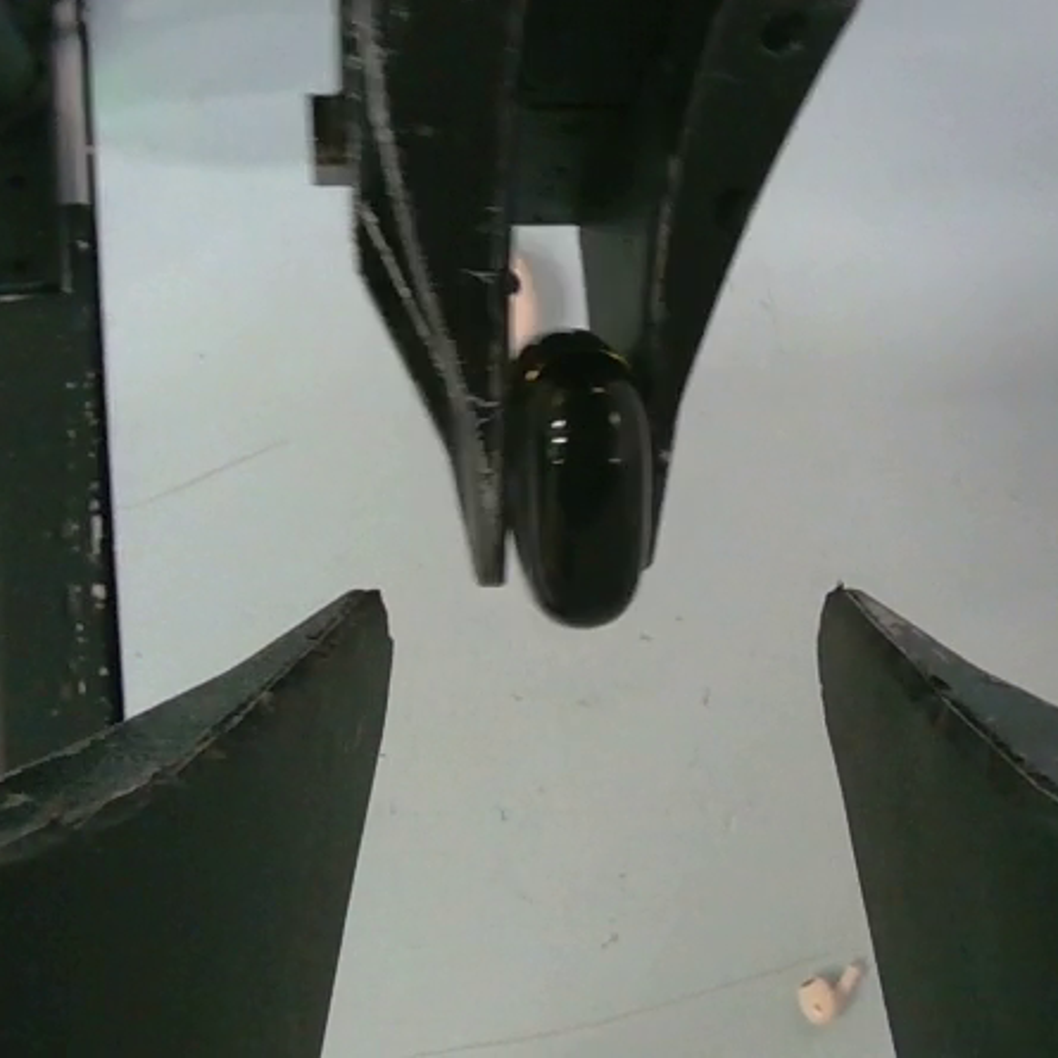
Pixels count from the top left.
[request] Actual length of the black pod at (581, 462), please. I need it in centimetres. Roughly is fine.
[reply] Around 5 cm.
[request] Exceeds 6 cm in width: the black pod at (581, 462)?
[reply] No.
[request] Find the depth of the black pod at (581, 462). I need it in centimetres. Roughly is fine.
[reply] Around 18 cm.
